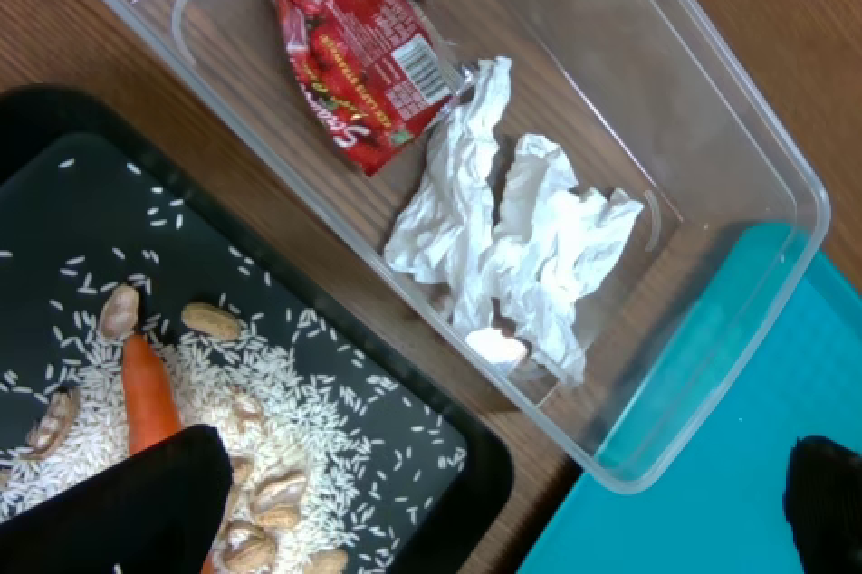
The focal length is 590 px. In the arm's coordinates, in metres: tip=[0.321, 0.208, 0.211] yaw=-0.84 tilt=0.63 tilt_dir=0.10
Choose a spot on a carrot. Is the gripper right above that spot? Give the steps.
Carrot: at (151, 410)
Spot straight below the gripper: (335, 333)
Gap right in the image ≈ -0.077 m
Gap up in the image ≈ -0.028 m
Image right, in the arm's axes = (cos(yaw), sin(yaw)) = (cos(-0.84), sin(-0.84)) = (0.667, -0.745)
Image up, in the arm's axes = (-sin(yaw), cos(yaw)) = (0.745, 0.667)
Move = gap right · image right + gap up · image up = -0.077 · (0.667, -0.745) + (-0.028) · (0.745, 0.667) = (-0.072, 0.039) m
Goal = tip + move = (0.321, 0.208) + (-0.072, 0.039) = (0.249, 0.247) m
Distance to move = √((-0.072)² + 0.039²) = 0.082 m
Lined up (within 0.02 m)? 0.082 ≥ 0.02, so no
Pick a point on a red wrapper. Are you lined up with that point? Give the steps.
Red wrapper: at (364, 58)
Spot straight below the gripper: (335, 333)
Gap right in the image ≈ 0.008 m
Gap up in the image ≈ 0.133 m
Image right, in the arm's axes = (cos(yaw), sin(yaw)) = (cos(-0.84), sin(-0.84)) = (0.667, -0.745)
Image up, in the arm's axes = (-sin(yaw), cos(yaw)) = (0.745, 0.667)
Move = gap right · image right + gap up · image up = 0.008 · (0.667, -0.745) + 0.133 · (0.745, 0.667) = (0.104, 0.083) m
Goal = tip + move = (0.321, 0.208) + (0.104, 0.083) = (0.425, 0.291) m
Distance to move = √(0.104² + 0.083²) = 0.133 m
Lined up (within 0.02 m)? 0.133 ≥ 0.02, so no
